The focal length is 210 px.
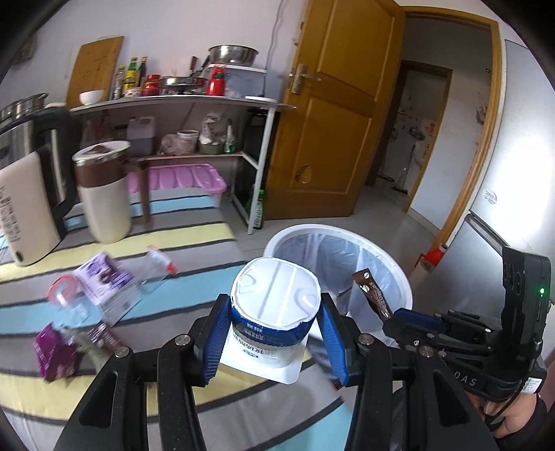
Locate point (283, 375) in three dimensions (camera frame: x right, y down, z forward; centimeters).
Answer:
(0.6, 8.9, 12.3)

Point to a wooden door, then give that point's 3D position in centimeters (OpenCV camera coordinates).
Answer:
(332, 115), at (34.0, -75.3, 106.7)

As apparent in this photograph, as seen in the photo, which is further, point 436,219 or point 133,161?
point 436,219

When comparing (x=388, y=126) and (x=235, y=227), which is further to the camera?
(x=388, y=126)

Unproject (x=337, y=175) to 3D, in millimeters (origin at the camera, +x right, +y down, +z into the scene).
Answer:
(429, -461, 1373)

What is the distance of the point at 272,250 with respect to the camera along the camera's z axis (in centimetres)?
30.5

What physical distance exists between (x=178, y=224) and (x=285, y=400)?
0.954 feet

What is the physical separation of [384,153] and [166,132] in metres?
2.756

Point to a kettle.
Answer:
(31,194)

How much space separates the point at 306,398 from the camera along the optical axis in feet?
0.500

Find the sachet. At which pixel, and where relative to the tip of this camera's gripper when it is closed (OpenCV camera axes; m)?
(373, 295), offset (0.097, 0.018, 0.060)

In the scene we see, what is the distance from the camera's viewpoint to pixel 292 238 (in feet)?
1.204

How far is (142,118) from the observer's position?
2.634 feet

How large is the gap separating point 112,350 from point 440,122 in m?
2.743

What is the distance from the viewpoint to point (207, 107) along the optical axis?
104.4 centimetres

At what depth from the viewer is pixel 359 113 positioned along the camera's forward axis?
1.118 m

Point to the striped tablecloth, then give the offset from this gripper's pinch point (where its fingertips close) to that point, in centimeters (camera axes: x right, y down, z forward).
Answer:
(173, 243), offset (-14.6, -3.4, 15.2)

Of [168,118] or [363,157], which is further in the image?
[363,157]

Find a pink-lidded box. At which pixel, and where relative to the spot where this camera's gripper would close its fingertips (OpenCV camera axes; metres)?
(180, 180), offset (-0.435, -0.318, 0.757)

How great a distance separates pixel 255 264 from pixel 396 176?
371.5 centimetres

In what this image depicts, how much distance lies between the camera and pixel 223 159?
1248mm

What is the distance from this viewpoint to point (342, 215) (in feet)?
5.360
